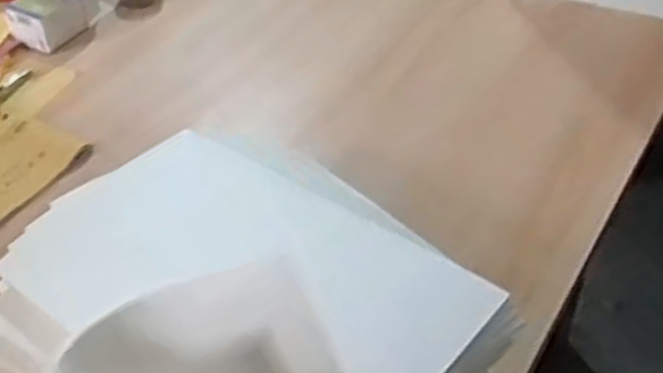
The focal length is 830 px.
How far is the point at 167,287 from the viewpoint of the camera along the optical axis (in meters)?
0.70

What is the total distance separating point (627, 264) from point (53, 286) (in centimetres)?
156.7

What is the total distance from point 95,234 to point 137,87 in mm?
402

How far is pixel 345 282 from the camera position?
724 millimetres

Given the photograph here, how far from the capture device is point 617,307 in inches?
75.92

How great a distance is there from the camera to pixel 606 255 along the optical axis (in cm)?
200.7

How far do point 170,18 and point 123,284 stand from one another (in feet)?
2.32

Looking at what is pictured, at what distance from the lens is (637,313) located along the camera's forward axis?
6.332 feet

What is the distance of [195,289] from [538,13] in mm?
748

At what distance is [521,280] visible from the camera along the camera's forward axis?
0.91 metres

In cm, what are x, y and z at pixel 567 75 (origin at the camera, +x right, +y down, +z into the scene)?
(30.0, -14.8, 115.9)

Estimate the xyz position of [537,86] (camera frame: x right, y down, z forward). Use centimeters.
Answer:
(27.2, -13.8, 119.5)

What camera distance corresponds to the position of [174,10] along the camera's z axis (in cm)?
130.7

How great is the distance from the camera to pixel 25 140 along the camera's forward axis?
1004mm

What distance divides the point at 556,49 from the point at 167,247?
0.68 m

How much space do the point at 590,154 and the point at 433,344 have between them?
0.43 metres

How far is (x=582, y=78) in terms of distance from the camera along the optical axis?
1.15 meters

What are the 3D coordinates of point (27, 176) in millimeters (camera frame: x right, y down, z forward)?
(-370, -11, 966)
